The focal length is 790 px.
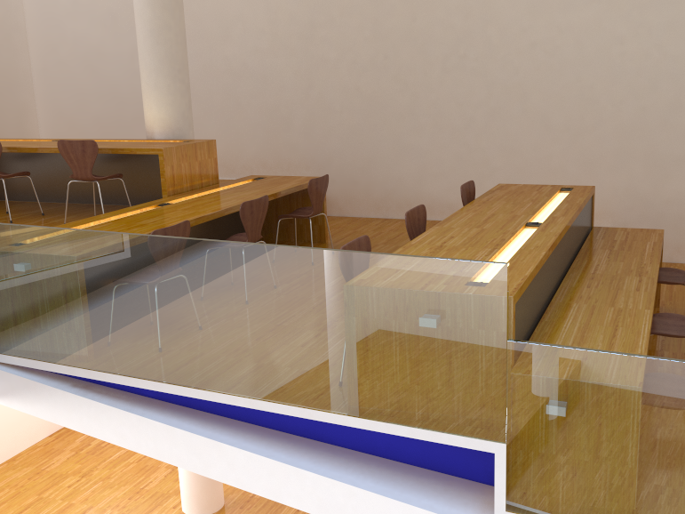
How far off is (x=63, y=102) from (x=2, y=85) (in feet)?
2.23

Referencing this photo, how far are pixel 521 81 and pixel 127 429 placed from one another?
5.03 metres

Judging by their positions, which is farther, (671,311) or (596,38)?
(596,38)

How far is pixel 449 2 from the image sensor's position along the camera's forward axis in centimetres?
758

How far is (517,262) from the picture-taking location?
377 cm

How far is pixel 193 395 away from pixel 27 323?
1152 millimetres

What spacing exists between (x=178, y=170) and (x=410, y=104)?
267cm

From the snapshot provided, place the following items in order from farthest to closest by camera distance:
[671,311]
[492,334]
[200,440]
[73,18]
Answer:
[73,18] > [671,311] > [200,440] > [492,334]

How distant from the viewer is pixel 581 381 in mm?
3036

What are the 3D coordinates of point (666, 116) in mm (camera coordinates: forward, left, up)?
(7016, -2942, 1278)

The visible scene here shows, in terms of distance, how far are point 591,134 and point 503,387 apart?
4.76m

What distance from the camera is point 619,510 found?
10.1 ft

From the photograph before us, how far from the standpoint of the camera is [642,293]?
13.9 feet

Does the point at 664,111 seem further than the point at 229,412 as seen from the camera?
Yes

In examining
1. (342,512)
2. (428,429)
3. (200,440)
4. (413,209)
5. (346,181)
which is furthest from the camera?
(346,181)

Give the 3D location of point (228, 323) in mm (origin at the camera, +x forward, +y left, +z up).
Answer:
(3798, 542, -317)

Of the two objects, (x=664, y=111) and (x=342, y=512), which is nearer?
(x=342, y=512)

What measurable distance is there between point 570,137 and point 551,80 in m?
0.57

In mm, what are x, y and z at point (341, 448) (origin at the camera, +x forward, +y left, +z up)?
(3921, 3, -952)

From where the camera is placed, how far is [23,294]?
4431 mm

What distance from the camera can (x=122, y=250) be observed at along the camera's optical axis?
4.02 meters

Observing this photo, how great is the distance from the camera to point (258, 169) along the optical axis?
8.83 m

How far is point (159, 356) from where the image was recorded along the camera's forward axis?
13.3 ft
